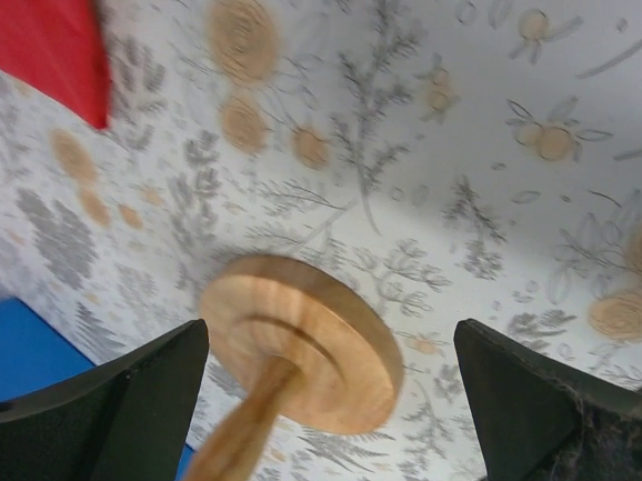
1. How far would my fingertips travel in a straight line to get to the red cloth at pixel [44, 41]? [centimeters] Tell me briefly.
Estimated at 22.4 cm.
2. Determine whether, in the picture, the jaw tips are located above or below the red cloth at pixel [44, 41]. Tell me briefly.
In the picture, the jaw tips are below the red cloth at pixel [44, 41].
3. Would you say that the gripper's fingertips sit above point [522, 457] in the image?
Yes.
